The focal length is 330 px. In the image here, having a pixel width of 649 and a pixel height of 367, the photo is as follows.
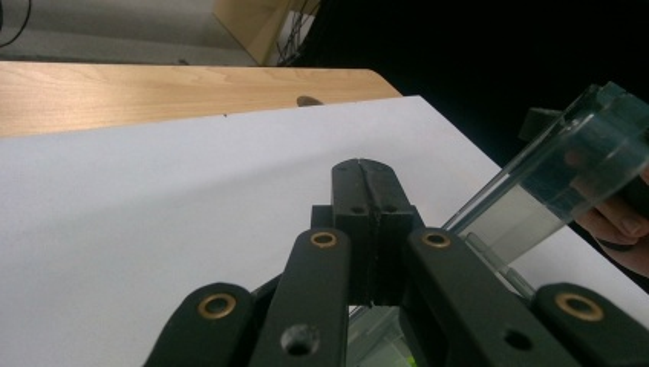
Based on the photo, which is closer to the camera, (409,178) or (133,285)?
(133,285)

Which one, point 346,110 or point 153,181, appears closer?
point 153,181

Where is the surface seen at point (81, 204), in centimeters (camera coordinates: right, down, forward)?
(-13.3, 1.1, 18.0)

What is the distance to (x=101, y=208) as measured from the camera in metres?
0.184

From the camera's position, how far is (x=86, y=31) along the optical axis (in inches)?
52.42

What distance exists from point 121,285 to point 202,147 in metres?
0.119

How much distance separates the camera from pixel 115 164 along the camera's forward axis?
20.6cm

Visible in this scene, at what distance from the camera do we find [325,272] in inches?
2.51

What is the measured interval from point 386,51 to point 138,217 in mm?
1174

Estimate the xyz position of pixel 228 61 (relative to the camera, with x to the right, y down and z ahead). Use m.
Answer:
(-0.489, -0.624, 1.694)

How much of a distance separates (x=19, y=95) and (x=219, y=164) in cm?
14.6

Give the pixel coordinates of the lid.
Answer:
[551,176]

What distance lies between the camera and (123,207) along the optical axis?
7.48 inches

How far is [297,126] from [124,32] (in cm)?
152.2

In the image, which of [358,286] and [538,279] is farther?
[538,279]

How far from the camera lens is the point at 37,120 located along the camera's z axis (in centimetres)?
22.7

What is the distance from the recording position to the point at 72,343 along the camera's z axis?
0.456 feet

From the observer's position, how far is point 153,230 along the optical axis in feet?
0.620
